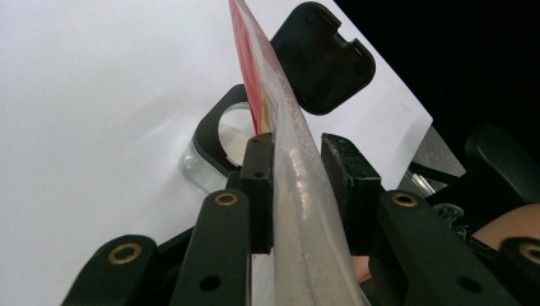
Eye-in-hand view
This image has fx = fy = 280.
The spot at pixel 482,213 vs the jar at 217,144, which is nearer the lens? the jar at 217,144
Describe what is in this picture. A black two-jaw gripper is around a translucent plastic bag with red on one side, above a white surface where a clear container with a black rim and a separate black lid can be seen.
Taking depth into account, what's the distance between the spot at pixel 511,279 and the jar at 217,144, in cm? about 17 centimeters
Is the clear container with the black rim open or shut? The container is open.
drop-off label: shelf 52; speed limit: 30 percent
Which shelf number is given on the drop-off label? Shelf 52
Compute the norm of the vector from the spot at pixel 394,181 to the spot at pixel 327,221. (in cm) about 35 centimeters
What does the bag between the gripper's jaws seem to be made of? Thin, translucent plastic
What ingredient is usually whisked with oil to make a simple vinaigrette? Vinegar
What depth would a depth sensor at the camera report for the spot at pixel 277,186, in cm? about 8 centimeters
